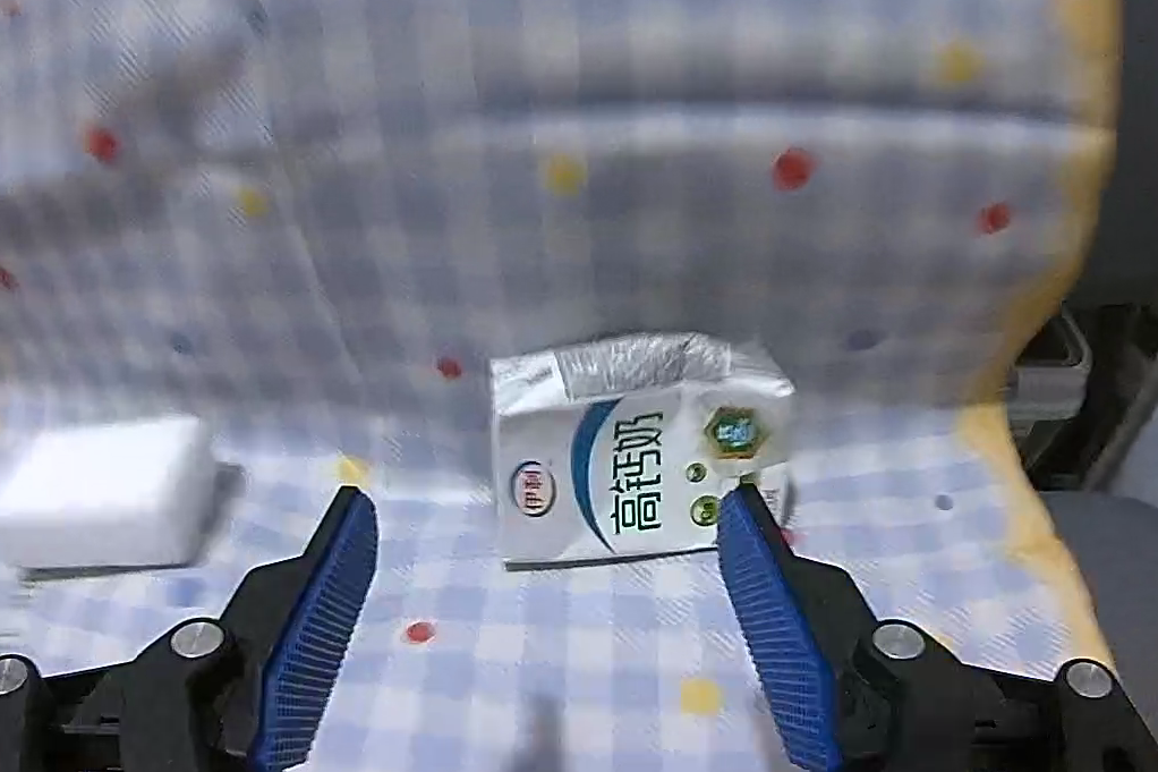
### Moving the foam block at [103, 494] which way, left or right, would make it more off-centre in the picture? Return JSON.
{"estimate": "left"}

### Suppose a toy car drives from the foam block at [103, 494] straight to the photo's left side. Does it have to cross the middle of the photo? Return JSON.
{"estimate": "no"}

